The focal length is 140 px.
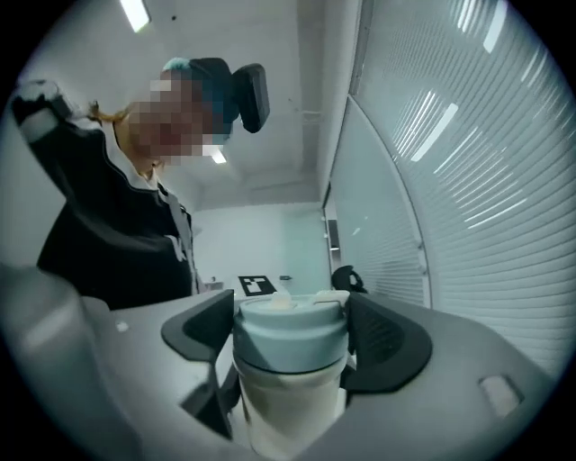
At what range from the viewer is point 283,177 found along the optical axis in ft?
9.923

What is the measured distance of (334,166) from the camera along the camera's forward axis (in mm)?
1552

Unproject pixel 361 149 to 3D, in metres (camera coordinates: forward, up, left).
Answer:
(0.814, 0.568, -0.498)

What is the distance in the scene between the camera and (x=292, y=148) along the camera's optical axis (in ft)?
8.136

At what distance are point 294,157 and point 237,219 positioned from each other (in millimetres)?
1780

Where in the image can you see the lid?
(290,338)

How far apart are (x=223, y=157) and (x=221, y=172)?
1.213 m

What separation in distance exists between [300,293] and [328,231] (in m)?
1.200

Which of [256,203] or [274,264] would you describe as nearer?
[274,264]

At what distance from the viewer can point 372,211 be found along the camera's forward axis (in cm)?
78.4

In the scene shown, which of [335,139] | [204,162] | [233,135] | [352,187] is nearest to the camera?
[352,187]

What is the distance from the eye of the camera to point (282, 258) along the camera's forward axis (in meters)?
2.407

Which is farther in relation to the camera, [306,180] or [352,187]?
[306,180]

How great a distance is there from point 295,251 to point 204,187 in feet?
9.898

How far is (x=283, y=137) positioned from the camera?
2264 millimetres

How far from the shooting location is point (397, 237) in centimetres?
54.7

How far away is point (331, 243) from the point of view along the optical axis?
2.375 metres

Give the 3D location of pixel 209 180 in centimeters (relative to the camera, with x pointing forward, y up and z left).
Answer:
(312.3, 127.7, 211.6)
